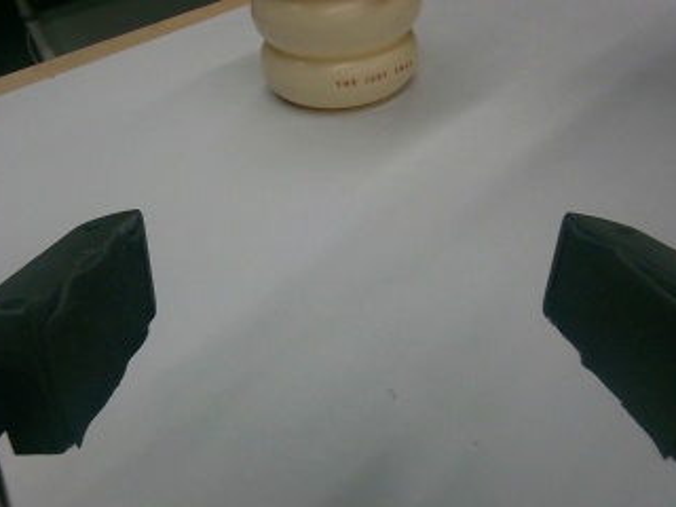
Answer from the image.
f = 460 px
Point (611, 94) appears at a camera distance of 11 inches.
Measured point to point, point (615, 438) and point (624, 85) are 9 inches apart.
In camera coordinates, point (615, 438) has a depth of 6 inches.
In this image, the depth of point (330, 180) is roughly 10 inches.
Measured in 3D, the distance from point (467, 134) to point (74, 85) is 12 inches.
